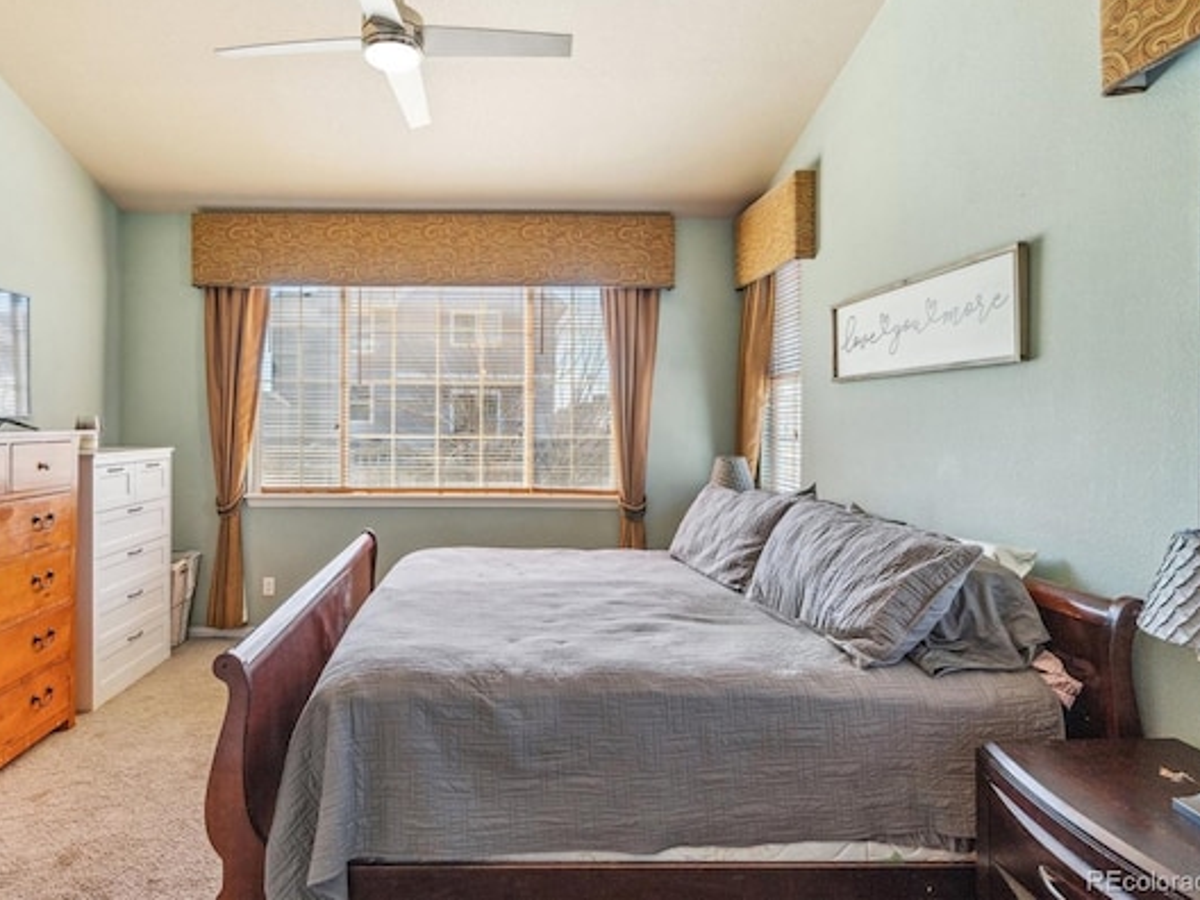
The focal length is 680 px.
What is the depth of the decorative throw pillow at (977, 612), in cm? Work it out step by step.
Edges: (1006, 567), (929, 675)
Real span ≈ 33.0 cm
Span in the image = √((1006 - 929)² + (675 - 567)²) = 133 px
Depth = focal length · real span / span in the image = 680 · 33.0 / 133 = 168.7 cm
